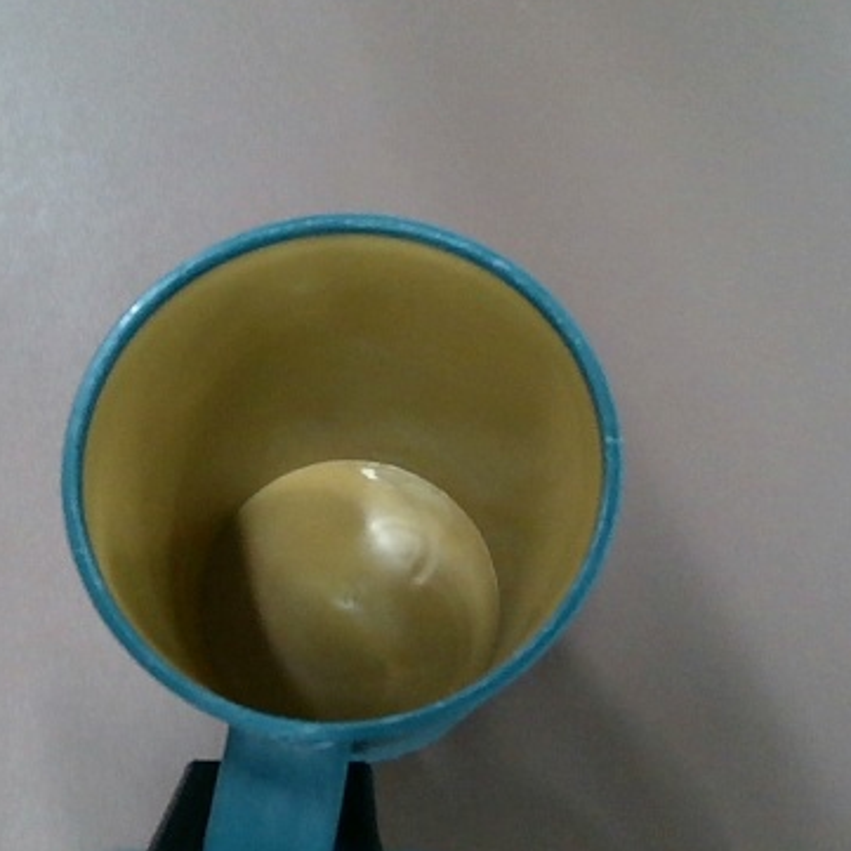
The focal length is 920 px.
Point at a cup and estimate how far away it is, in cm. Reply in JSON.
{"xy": [345, 482], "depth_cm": 21.8}
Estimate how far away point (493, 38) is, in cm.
29.8
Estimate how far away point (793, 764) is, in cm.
21.1
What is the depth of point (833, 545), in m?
0.230
